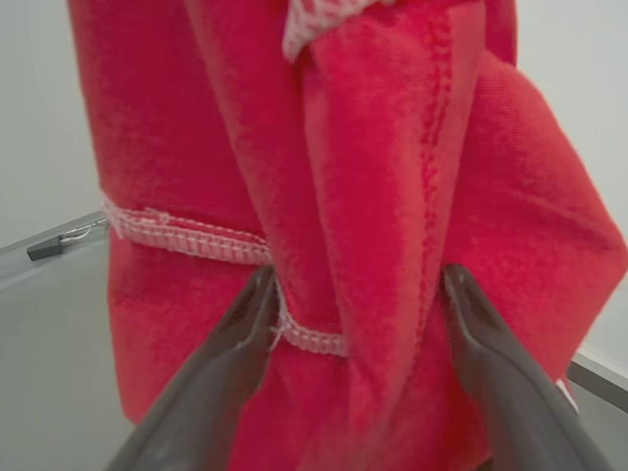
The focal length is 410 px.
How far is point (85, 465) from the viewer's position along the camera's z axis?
556mm

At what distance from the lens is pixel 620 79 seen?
404mm

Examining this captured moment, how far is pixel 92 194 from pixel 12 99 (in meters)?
0.219

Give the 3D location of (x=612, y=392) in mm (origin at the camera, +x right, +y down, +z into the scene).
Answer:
(451, 238, 523)

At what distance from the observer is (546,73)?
0.461m

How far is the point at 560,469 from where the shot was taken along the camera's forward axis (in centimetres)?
5.2

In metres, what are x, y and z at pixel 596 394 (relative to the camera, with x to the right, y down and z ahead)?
(0.447, 0.253, 0.553)

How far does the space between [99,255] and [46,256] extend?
3.79 inches

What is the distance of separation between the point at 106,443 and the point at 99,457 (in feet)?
0.071

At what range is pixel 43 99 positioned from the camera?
78.8 cm

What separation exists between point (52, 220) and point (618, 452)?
1.099 meters

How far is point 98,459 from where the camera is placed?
563mm

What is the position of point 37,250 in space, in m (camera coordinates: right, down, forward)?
(-0.557, 0.032, 0.876)

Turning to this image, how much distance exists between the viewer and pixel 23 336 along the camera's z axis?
75.2 cm

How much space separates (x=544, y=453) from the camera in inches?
2.17

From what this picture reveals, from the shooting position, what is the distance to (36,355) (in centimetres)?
71.7

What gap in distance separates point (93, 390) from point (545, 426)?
0.747 m
